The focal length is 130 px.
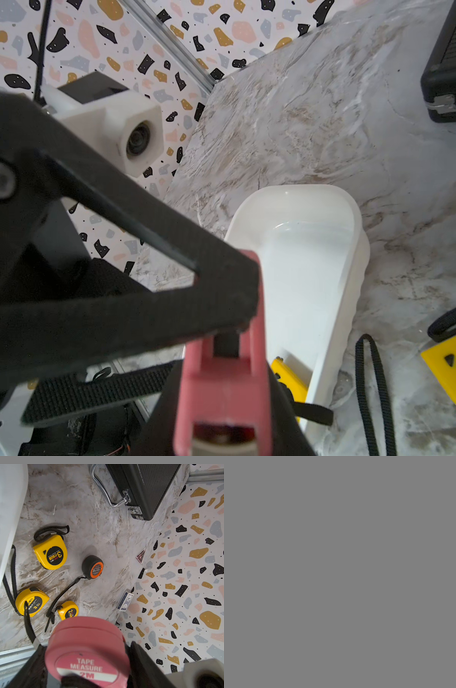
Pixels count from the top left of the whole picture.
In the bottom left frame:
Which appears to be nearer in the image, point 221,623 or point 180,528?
point 221,623

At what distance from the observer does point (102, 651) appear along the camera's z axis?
0.229 ft

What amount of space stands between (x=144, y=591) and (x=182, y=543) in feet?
0.858

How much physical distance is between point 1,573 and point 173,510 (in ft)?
2.446

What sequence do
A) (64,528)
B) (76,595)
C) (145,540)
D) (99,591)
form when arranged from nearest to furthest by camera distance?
(64,528) < (76,595) < (99,591) < (145,540)

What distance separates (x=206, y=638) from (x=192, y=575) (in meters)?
0.236

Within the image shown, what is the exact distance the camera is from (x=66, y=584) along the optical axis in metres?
0.309

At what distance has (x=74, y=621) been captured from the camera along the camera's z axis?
78 millimetres

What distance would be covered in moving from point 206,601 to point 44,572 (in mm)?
613

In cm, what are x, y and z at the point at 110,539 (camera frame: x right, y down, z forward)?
(-0.8, -9.9, 37.5)

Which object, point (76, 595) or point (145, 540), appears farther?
point (145, 540)

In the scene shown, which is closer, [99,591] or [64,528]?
[64,528]

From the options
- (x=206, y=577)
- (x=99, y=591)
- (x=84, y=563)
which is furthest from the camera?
(x=206, y=577)

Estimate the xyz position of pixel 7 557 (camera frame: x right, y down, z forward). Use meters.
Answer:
(-0.130, -0.022, 0.137)

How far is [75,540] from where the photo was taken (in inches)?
11.04

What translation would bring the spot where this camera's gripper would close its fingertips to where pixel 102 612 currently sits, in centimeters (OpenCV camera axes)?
(-2.6, 8.7, 42.5)

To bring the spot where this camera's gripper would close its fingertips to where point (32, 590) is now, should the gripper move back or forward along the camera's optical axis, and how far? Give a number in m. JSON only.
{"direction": "forward", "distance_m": 0.132}

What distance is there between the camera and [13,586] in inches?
8.24

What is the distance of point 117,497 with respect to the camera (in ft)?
1.087

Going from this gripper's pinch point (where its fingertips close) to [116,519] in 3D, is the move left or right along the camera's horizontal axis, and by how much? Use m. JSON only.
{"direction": "right", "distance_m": 0.025}

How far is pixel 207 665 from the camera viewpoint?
0.382 feet

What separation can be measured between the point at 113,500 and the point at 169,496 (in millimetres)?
317

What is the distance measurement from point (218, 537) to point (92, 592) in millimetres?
543

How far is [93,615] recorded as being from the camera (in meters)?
0.472

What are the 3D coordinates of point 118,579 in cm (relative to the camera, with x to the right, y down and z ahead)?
(2.0, 1.4, 50.3)

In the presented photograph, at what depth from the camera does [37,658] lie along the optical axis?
6.9 centimetres

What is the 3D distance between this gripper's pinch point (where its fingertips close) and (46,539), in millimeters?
199
